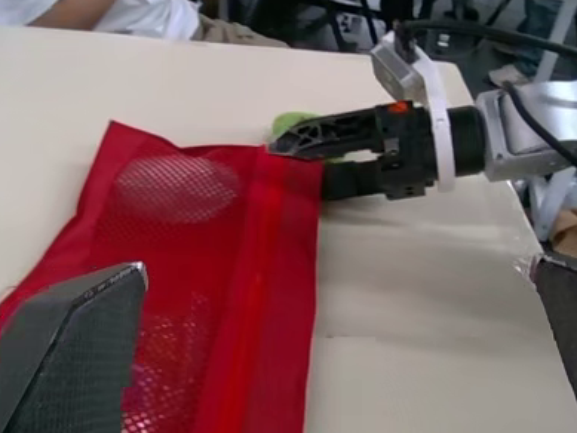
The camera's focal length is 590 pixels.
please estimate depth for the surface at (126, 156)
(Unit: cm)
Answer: It's about 44.0 cm away.
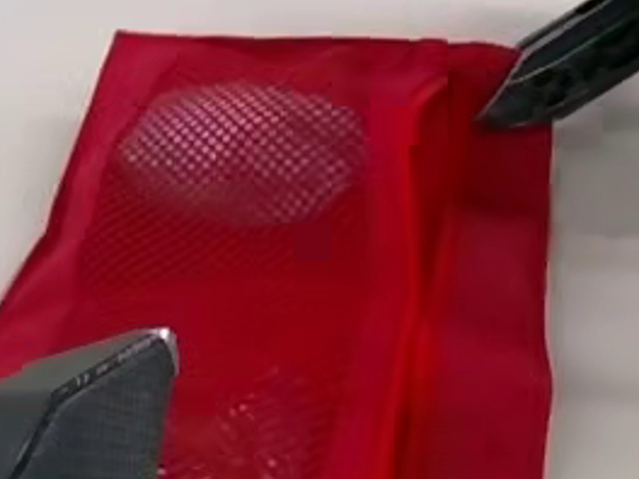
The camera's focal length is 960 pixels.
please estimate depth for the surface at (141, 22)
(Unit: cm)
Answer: It's about 44.0 cm away.
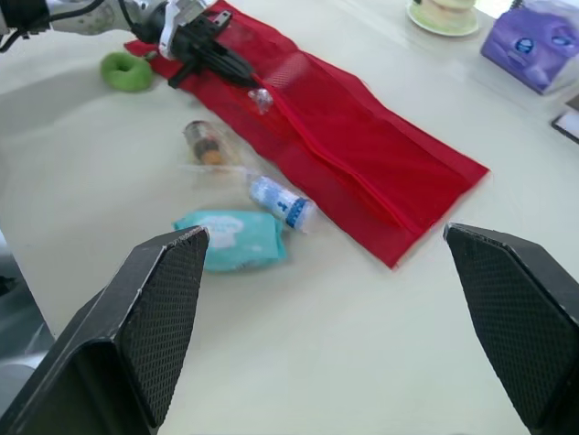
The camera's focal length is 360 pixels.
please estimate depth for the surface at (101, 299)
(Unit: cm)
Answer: It's about 6.4 cm away.
